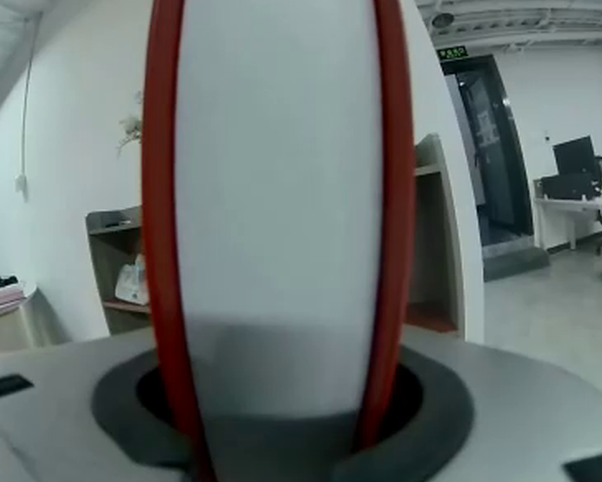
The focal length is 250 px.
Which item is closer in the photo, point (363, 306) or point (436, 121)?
point (363, 306)

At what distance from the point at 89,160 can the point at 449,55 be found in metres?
3.197

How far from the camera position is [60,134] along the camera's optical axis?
769mm

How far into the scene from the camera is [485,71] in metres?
2.486

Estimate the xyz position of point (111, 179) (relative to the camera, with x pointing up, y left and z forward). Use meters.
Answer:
(0.189, 0.660, 0.707)

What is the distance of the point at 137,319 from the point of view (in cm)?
71.2

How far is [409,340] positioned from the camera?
0.087 meters

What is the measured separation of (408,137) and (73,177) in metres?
1.225

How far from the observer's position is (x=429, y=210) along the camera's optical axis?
1.529 feet

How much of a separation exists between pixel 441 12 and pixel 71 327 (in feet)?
10.748

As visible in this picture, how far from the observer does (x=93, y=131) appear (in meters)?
0.706

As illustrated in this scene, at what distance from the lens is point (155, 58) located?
3.6cm

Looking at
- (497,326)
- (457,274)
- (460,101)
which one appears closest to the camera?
(457,274)

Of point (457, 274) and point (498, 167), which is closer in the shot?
point (457, 274)

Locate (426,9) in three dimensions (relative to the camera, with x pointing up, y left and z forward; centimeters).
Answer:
(199.8, -120.4, 151.6)

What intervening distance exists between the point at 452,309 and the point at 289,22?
49.8 cm

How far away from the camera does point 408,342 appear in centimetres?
8.6

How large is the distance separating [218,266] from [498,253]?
3644 millimetres

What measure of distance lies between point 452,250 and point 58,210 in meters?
1.409

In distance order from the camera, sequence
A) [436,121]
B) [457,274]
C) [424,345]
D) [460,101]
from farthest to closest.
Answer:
[460,101] → [436,121] → [457,274] → [424,345]

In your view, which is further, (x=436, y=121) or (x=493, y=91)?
(x=493, y=91)

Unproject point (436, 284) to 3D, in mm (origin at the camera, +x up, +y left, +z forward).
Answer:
(-100, -284, 508)

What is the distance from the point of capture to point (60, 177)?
0.801 m
